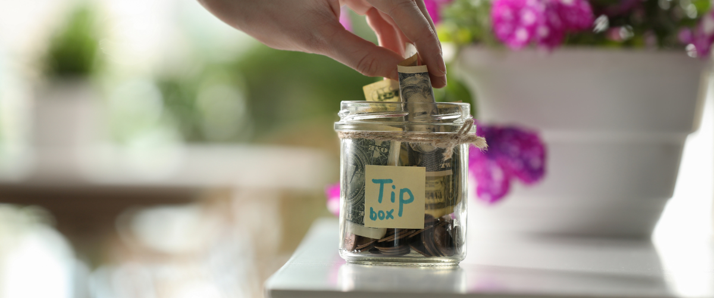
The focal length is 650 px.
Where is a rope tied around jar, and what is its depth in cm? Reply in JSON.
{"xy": [425, 137], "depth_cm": 40.6}
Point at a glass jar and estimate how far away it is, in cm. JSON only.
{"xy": [402, 183], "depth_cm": 40.7}
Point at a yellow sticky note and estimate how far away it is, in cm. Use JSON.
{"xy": [394, 196], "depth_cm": 40.3}
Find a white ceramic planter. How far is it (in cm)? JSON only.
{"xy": [589, 133], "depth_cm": 59.2}
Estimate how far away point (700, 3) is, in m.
0.639
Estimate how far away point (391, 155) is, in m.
0.410
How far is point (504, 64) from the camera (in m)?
0.591
